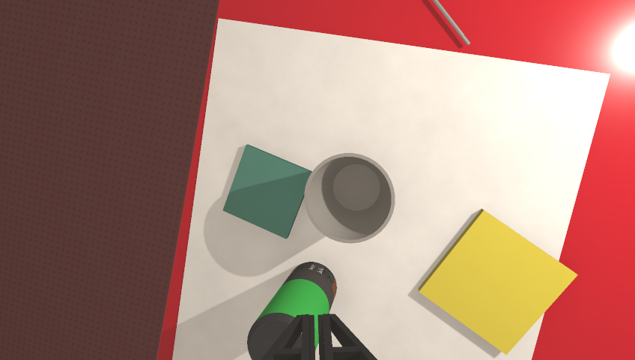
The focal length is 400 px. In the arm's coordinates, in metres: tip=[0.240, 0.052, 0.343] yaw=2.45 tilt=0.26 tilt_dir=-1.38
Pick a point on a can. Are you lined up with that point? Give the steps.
Can: at (291, 301)
Going straight down, the gripper lands at: (369, 191)
Error right in the picture ~ -0.059 m
Error up in the picture ~ -0.075 m
Picture right, in the arm's axes = (cos(yaw), sin(yaw)) = (cos(2.45), sin(2.45)) = (-0.770, 0.638)
Picture up, in the arm's axes = (-sin(yaw), cos(yaw)) = (-0.638, -0.770)
Move = error right * picture right + error up * picture up = -0.059 * (-0.770, 0.638) + (-0.075) * (-0.638, -0.770) = (0.093, 0.020) m
Goal = tip + move = (0.240, 0.052) + (0.093, 0.020) = (0.333, 0.072) m
Length of the move = sqrt(0.093**2 + 0.020**2) = 0.095 m
Lined up (within 0.02 m)? 0.095 >= 0.02, so no
